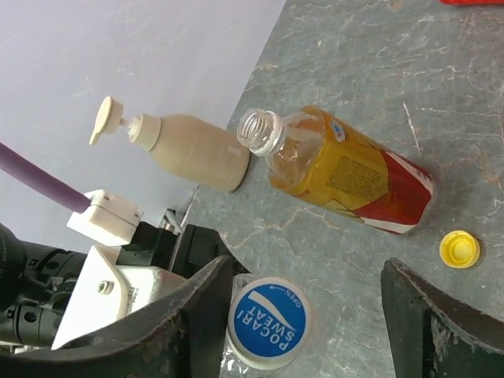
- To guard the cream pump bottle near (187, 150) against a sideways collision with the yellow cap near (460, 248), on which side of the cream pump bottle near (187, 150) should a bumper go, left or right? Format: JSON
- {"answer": "right"}
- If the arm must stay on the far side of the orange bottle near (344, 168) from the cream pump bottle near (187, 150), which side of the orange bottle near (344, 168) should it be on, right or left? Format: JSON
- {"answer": "right"}
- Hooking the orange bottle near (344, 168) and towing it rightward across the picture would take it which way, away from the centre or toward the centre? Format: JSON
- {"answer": "away from the centre"}
